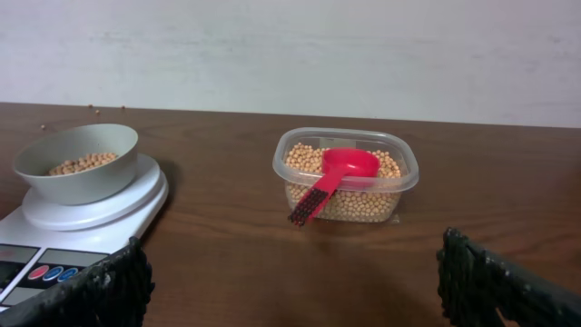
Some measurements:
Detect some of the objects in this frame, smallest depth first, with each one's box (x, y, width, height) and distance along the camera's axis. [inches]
1. white kitchen scale: [0, 154, 168, 158], 11.4 in
2. gray bowl: [14, 124, 124, 81], 12.8 in
3. red scoop: [289, 148, 91, 78], 13.3 in
4. clear plastic container: [273, 128, 146, 95], 14.4 in

